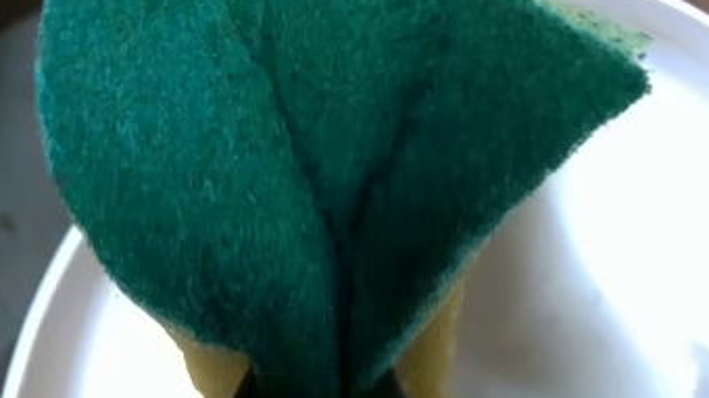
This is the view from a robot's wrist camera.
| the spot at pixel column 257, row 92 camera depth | 0.077 m |
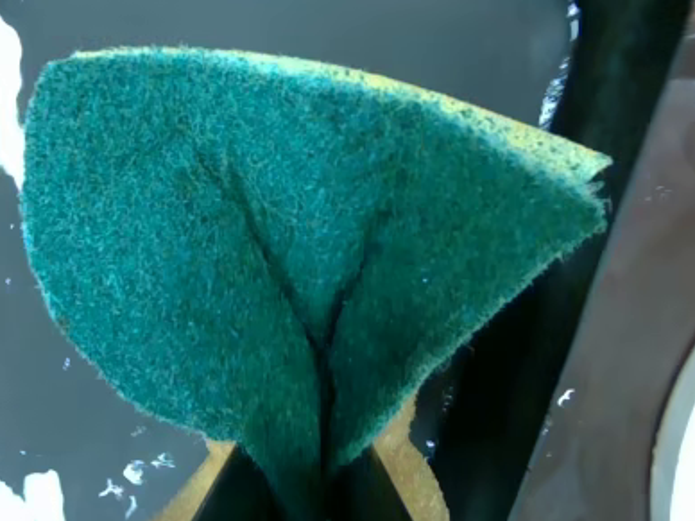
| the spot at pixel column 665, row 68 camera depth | 0.146 m |
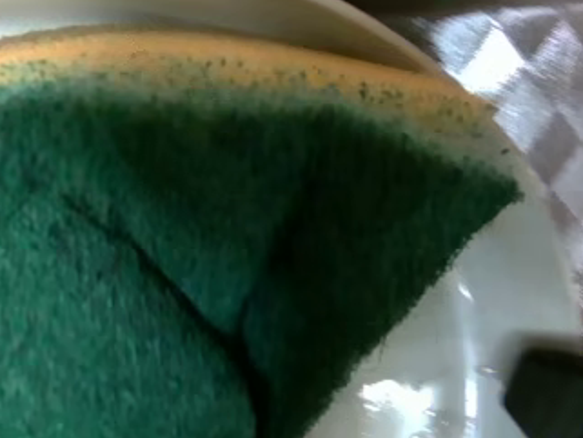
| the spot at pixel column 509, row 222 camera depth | 0.121 m |
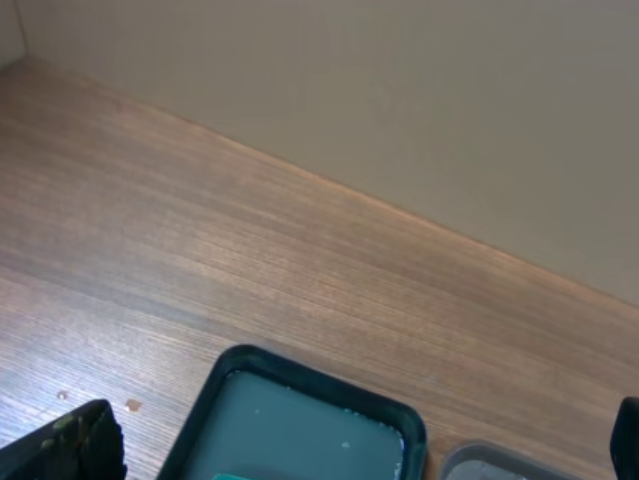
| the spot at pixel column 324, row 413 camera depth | 0.436 m |
